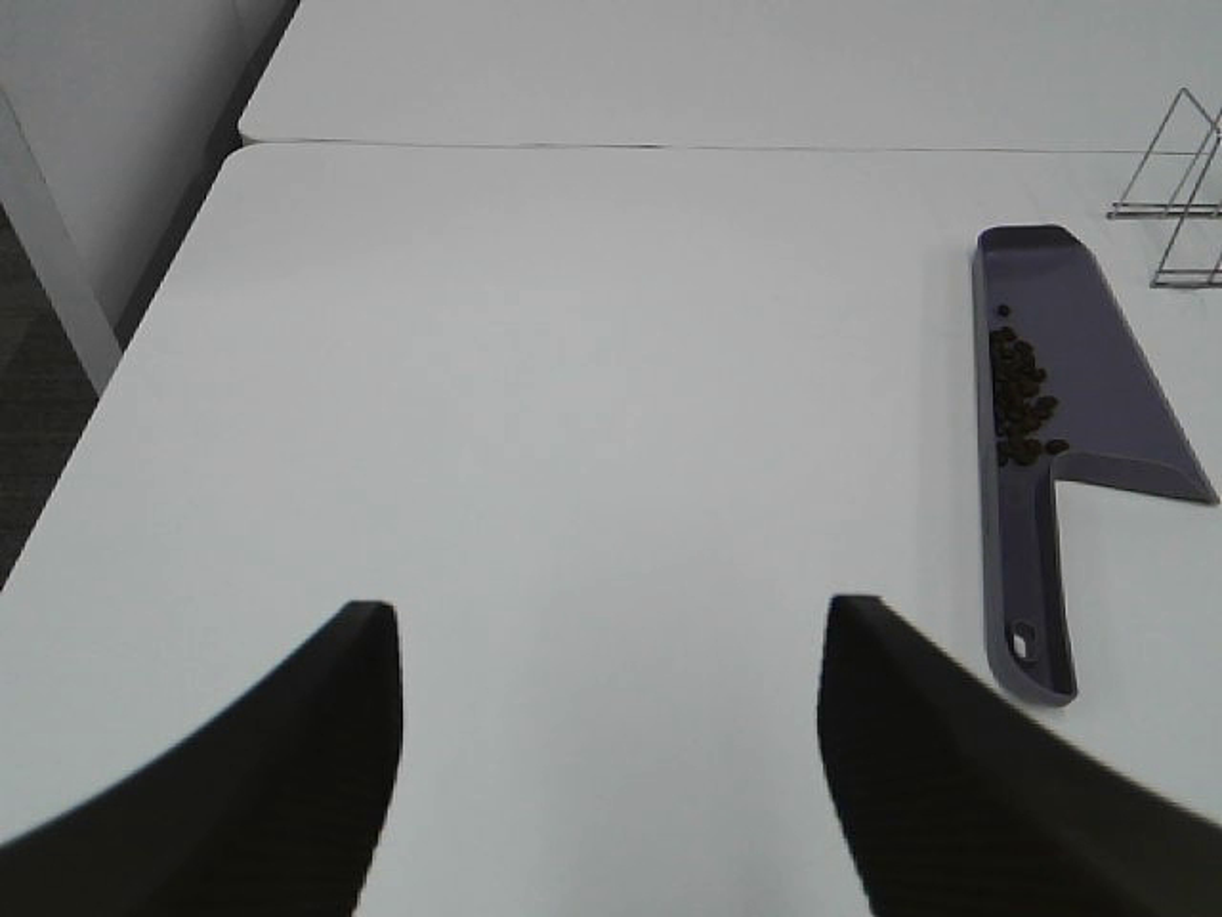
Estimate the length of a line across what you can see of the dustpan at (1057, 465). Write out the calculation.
Physical size ≈ 12.1 cm
Endpoints: (980, 468), (1198, 461)
Size in pixels = √((1198 - 980)² + (468 - 461)²) = 218 px
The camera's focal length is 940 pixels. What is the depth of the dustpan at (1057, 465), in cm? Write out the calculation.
Depth = focal length · physical size / size in pixels = 940 · 12.1 / 218 = 52.2 cm
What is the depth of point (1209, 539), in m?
0.48
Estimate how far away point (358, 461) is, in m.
0.50
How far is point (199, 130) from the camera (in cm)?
75.8
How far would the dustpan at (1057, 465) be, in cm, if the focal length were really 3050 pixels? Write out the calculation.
Depth = focal length · physical size / size in pixels = 3050 · 12.1 / 218 = 169.3 cm
